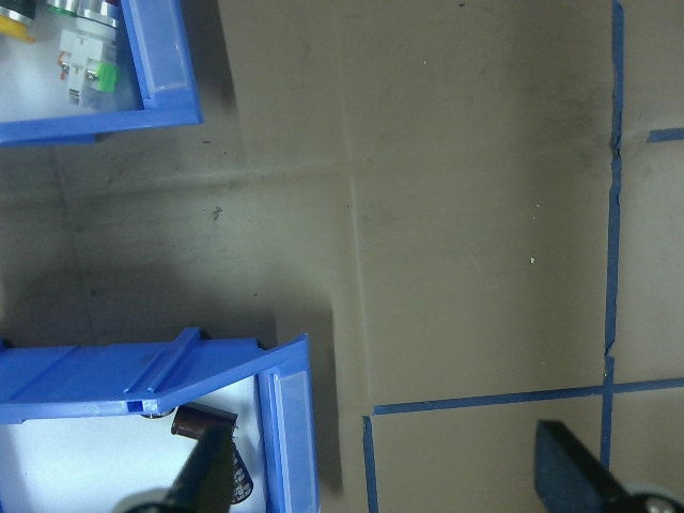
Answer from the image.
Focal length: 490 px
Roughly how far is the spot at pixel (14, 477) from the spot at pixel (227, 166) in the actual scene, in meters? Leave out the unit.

0.368

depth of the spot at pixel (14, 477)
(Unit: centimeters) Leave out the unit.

47.5

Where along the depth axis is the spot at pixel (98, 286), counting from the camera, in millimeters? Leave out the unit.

448

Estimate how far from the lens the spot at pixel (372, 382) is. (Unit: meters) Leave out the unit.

0.474

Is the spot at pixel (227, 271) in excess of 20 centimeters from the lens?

Yes.

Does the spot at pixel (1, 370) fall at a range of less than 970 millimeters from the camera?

Yes.

